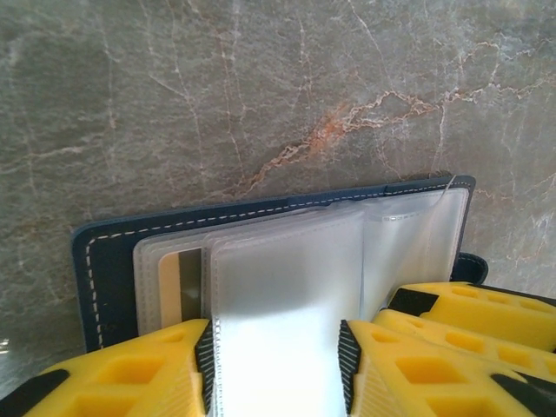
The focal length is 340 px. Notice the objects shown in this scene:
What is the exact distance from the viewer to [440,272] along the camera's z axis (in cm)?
16.3

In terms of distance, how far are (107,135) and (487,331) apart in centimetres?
14.2

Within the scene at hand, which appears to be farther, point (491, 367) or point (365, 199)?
point (365, 199)

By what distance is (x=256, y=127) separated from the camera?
9.6cm

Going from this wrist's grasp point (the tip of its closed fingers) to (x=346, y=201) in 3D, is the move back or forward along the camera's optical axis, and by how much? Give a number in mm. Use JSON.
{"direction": "forward", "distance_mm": 27}

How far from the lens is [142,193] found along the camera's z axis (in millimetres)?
84

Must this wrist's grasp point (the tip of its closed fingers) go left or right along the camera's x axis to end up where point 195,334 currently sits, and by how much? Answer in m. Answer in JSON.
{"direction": "left", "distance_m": 0.019}

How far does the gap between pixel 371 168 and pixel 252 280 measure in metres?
0.061

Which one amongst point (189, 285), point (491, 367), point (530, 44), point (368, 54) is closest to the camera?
point (491, 367)

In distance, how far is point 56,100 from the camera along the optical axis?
0.228 feet

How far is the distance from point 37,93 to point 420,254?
5.78 inches

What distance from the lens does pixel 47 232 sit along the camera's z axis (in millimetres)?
75

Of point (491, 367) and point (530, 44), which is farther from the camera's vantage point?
point (530, 44)

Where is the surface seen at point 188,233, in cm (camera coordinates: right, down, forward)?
(-2.2, 0.6, 9.0)

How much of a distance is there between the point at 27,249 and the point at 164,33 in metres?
0.057

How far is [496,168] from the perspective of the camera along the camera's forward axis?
0.175 m

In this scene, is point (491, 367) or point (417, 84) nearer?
point (491, 367)

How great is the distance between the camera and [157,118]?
3.18 inches

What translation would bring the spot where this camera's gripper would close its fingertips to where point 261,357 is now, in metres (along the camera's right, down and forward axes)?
(-0.005, 0.012, 0.014)

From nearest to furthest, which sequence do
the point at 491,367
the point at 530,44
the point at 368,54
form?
the point at 491,367 < the point at 368,54 < the point at 530,44

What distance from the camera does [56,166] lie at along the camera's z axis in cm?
7.3

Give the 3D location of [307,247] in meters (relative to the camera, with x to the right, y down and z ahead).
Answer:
(0.011, 0.012, 0.107)

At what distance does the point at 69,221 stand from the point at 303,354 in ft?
0.281

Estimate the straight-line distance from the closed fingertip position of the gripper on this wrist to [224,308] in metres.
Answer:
0.017

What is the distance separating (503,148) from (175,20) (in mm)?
171

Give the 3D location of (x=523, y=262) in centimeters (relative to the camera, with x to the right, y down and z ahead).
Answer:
(17.1, 3.7, 23.1)

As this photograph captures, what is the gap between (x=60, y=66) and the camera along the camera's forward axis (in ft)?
0.224
